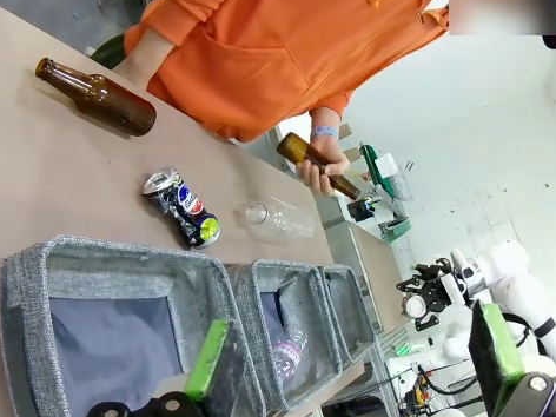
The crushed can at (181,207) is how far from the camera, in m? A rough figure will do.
0.60 metres
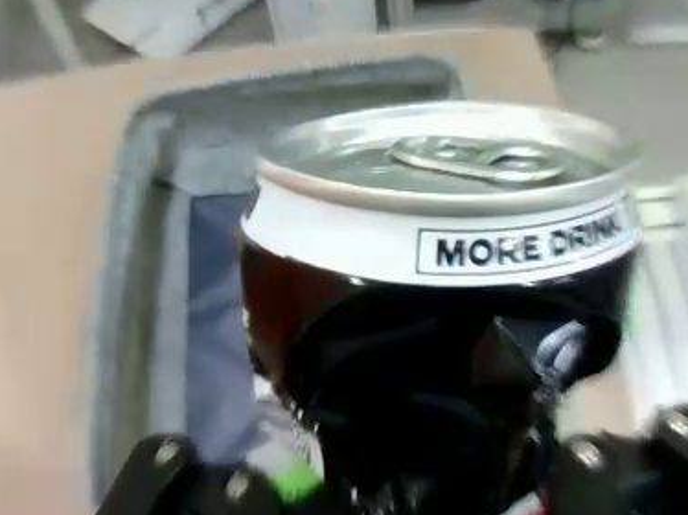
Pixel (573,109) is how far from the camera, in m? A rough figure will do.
1.55 metres
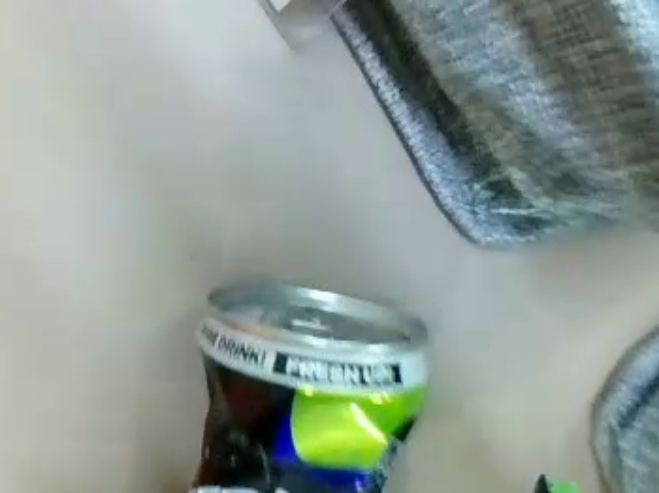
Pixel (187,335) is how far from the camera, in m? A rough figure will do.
0.19 metres
